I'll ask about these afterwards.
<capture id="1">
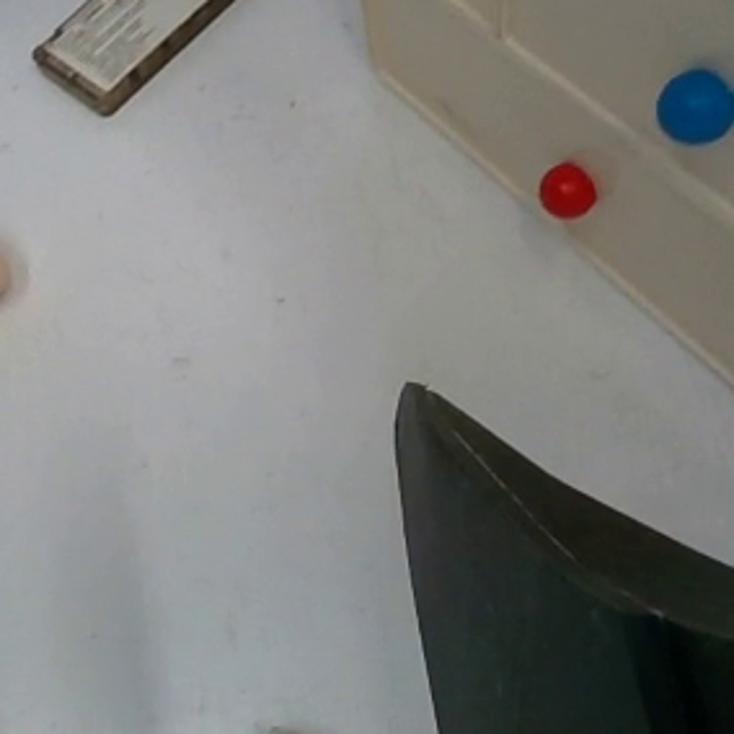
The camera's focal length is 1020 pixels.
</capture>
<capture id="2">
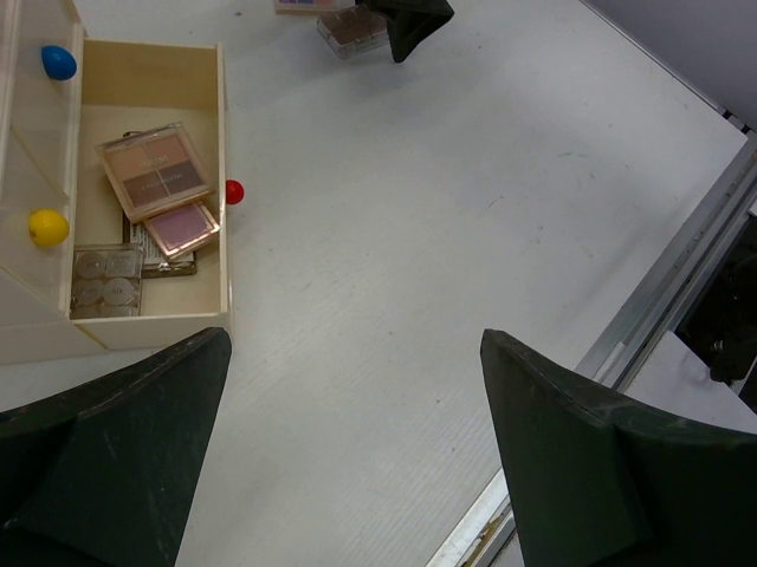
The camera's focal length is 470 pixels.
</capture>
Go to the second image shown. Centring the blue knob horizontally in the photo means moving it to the right.
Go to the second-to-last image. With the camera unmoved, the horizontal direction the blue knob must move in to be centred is left.
